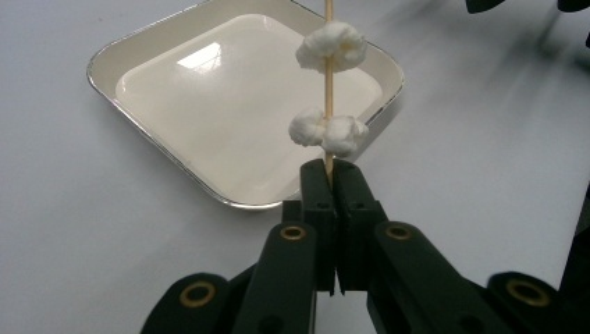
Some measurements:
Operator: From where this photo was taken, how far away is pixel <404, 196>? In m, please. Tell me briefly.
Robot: The distance between the lens and pixel <404, 196> is 0.164 m.
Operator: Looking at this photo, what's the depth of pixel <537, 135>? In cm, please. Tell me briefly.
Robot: The depth of pixel <537, 135> is 20.1 cm.
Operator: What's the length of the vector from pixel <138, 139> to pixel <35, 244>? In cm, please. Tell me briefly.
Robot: Taking depth into account, pixel <138, 139> and pixel <35, 244> are 6.7 cm apart.
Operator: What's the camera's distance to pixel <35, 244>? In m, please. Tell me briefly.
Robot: The z-distance from the camera to pixel <35, 244> is 0.132 m.
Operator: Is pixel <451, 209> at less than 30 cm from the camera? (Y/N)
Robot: Y.
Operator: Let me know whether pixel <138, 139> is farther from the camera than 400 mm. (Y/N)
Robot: N.
